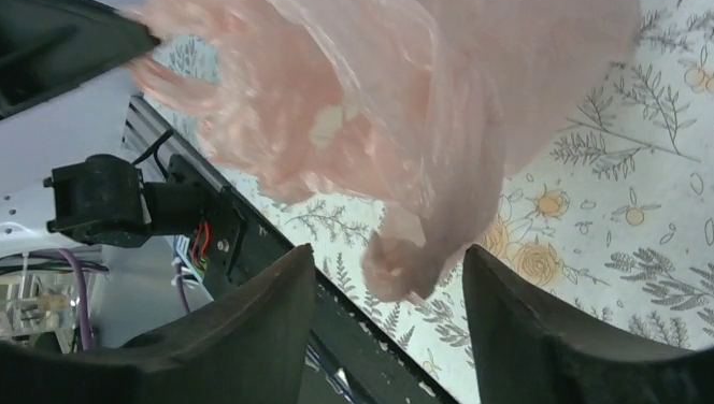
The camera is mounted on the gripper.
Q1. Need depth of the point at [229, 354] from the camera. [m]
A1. approximately 0.071 metres

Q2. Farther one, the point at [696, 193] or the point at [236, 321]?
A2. the point at [696, 193]

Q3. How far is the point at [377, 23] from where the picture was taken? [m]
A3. approximately 0.155 metres

